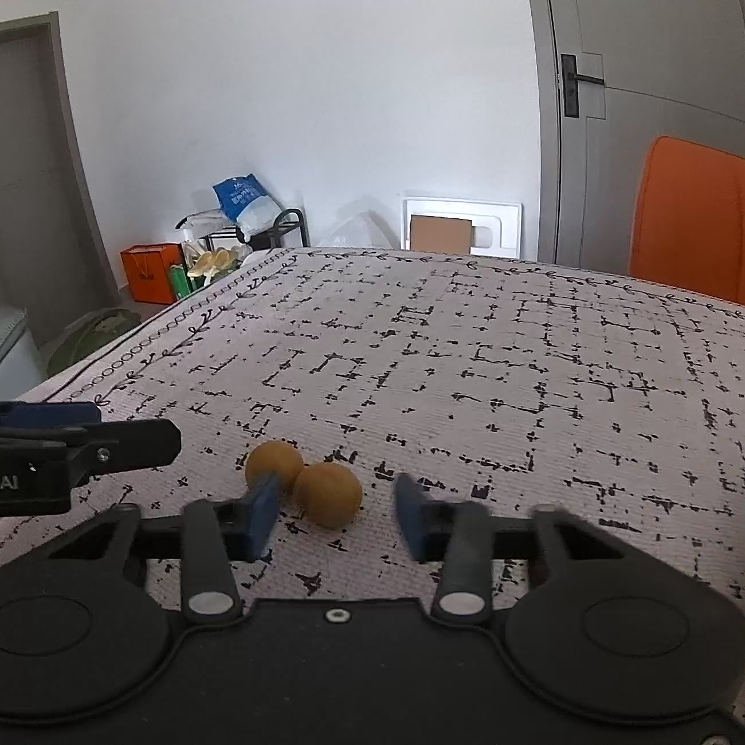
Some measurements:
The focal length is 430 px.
**From where this photo was taken, how far away is the yellowish fruit at column 326, row 490? Roughly is fine.**
16cm, roughly.

**Not the length, the width: how wide is the yellowish fruit at column 326, row 490? Roughly is fine.**
I'd put it at 3cm.

